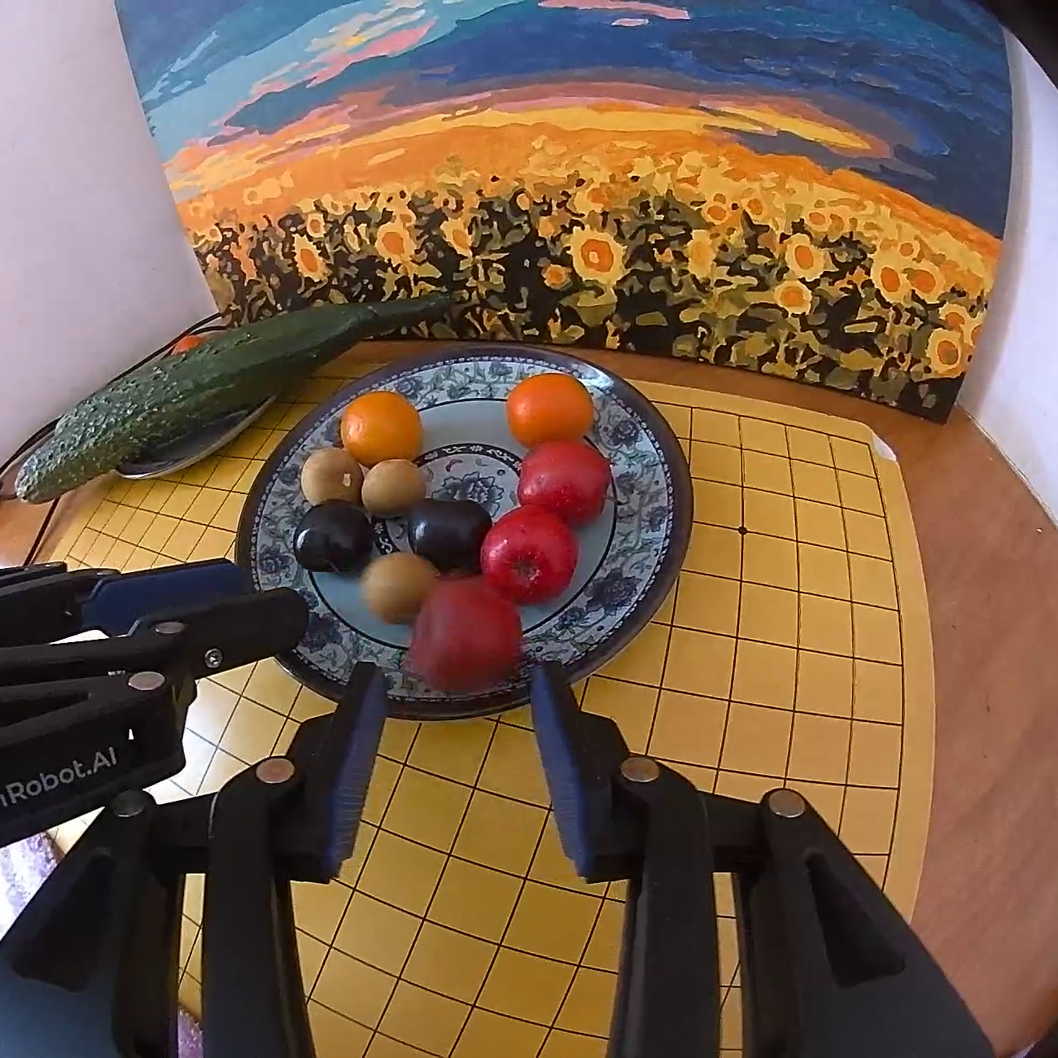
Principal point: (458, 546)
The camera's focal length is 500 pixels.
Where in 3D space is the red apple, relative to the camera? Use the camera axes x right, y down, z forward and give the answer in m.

[0.001, 0.023, 0.134]

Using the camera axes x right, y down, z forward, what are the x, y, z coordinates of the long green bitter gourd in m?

[-0.125, -0.082, 0.223]

